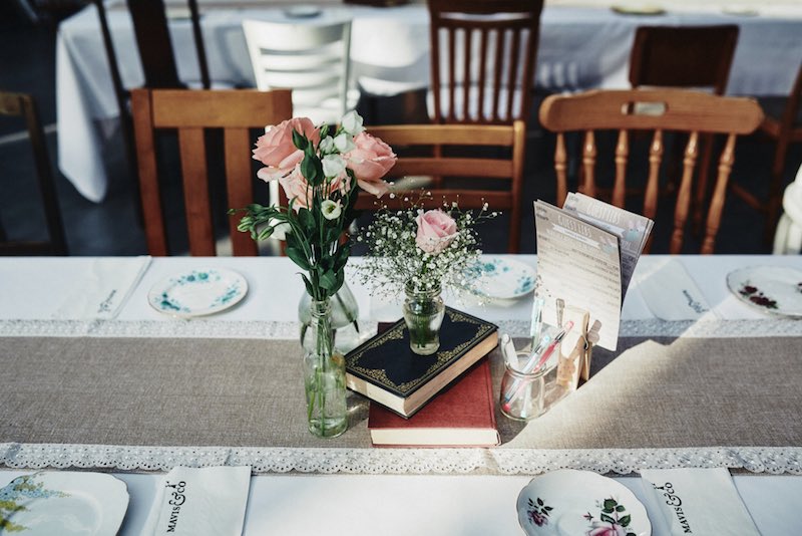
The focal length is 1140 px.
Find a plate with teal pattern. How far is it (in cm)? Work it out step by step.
Position in the image: (197, 292)
Edge pixels: (147, 300), (247, 285)
Size in the image = √((247 - 147)² + (300 - 285)²) = 101 px
Actual size ≈ 15.7 cm
Distance from the camera = focal length × actual size / size in the image = 1140 × 15.7 / 101 = 177.2 cm
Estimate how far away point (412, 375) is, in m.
1.45
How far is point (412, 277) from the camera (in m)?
1.42
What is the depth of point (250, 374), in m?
1.58
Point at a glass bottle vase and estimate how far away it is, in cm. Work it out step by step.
Position in the image: (324, 375)
Edge pixels: (318, 301), (329, 437)
Size in the image = √((329 - 318)² + (437 - 301)²) = 136 px
Actual size ≈ 17.1 cm
Distance from the camera = focal length × actual size / size in the image = 1140 × 17.1 / 136 = 143.3 cm
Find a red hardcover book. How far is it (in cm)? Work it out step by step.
Position in the image: (443, 417)
Edge pixels: (371, 438), (493, 403)
Size in the image = √((493 - 371)² + (438 - 403)²) = 127 px
Actual size ≈ 16.1 cm
Distance from the camera = focal length × actual size / size in the image = 1140 × 16.1 / 127 = 144.5 cm
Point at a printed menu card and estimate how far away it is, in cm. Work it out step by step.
Position in the image: (586, 260)
Edge pixels: (580, 194), (598, 344)
Size in the image = √((598 - 580)² + (344 - 194)²) = 151 px
Actual size ≈ 20.4 cm
Distance from the camera = focal length × actual size / size in the image = 1140 × 20.4 / 151 = 154.0 cm
